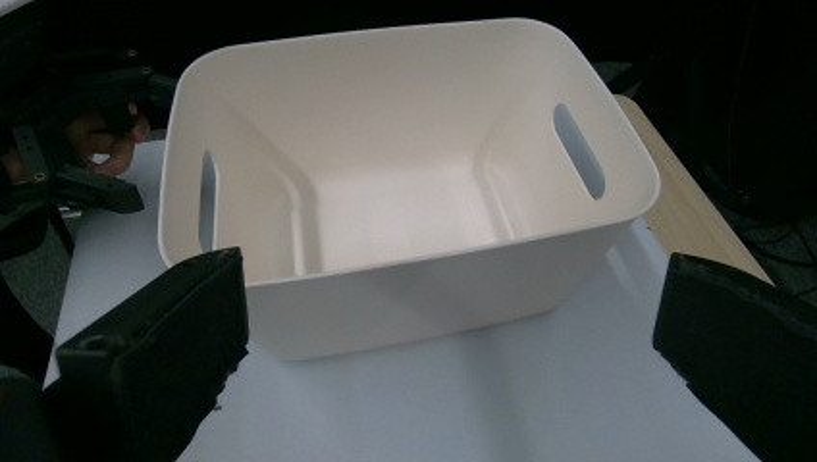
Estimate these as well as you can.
The real width of the bin seen at (424, 297) is roughly 0.259 meters.
